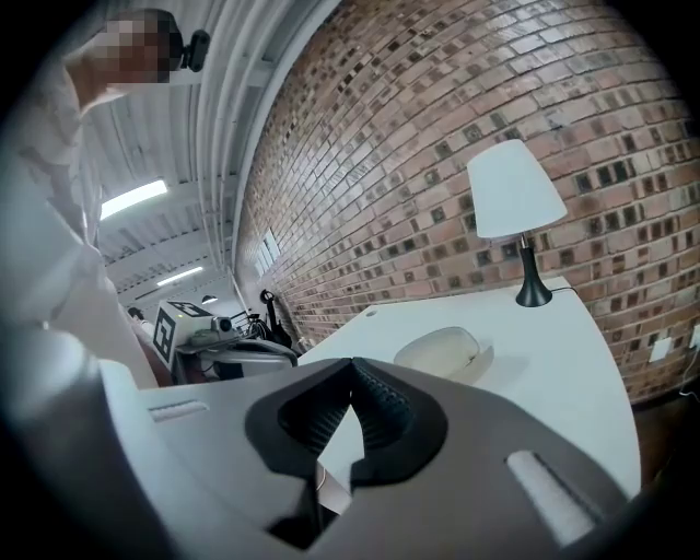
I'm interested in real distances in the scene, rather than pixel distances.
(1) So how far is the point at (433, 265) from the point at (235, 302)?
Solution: About 452.0 centimeters.
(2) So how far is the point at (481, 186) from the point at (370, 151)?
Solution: About 47.1 centimeters.
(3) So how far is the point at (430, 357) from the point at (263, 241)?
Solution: About 195.2 centimeters.
